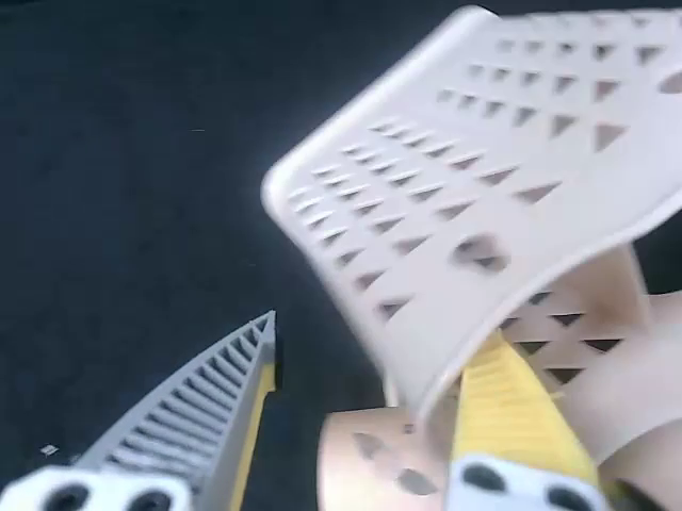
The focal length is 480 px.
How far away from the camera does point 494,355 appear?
0.110m

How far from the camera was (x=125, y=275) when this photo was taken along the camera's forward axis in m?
0.282

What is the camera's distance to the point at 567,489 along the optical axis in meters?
0.075

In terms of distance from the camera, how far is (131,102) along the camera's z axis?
28.9 centimetres

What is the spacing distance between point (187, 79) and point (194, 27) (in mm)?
31

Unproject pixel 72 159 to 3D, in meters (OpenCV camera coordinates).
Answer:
(-0.153, -0.054, 0.292)

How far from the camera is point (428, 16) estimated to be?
27.3 cm

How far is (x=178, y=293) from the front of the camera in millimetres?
276

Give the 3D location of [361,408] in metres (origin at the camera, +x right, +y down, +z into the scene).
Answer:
(0.017, 0.084, 0.256)

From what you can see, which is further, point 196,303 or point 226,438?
point 196,303

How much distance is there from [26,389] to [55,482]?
0.844 feet

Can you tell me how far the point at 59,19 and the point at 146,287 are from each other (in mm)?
174

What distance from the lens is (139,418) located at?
0.089m

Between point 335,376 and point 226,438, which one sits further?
point 335,376

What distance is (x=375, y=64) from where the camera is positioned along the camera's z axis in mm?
274

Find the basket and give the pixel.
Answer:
(480, 203)

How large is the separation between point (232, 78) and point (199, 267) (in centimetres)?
11.2
